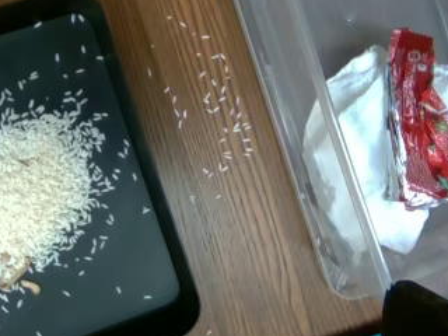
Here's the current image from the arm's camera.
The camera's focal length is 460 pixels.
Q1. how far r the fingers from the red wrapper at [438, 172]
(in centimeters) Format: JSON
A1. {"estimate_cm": 31.5}

